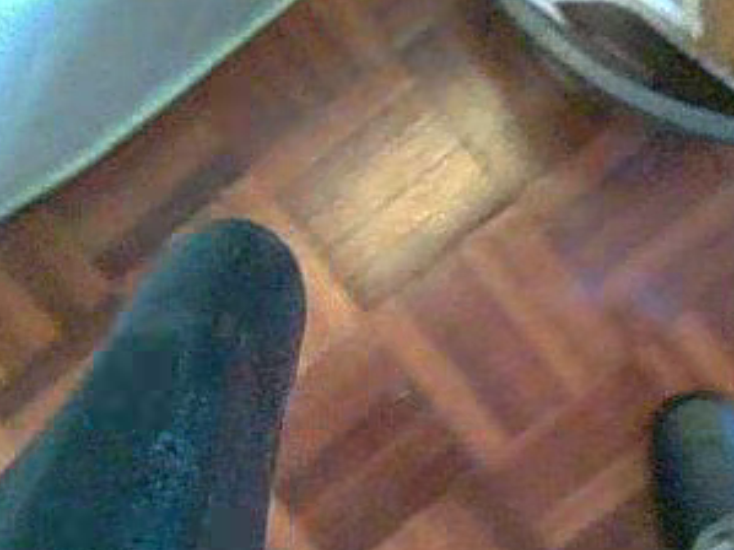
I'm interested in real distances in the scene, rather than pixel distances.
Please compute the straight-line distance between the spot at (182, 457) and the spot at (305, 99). Approximately 0.621 m.
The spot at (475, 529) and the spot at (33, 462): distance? Approximately 0.628 m.
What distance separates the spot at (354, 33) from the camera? Approximately 0.665 m.
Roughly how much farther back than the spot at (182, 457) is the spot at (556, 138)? Approximately 0.582 m.
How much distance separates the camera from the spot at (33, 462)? Approximately 0.067 m.
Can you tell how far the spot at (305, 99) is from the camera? Approximately 0.673 m.
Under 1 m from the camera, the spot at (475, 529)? Yes.
